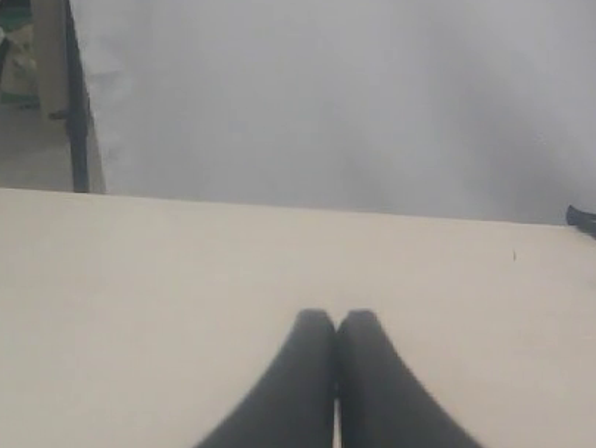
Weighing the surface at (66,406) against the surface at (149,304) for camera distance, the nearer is the surface at (66,406).
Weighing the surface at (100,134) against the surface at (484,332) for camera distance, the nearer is the surface at (484,332).
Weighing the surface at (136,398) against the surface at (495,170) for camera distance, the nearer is the surface at (136,398).
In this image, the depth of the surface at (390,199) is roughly 103 centimeters.
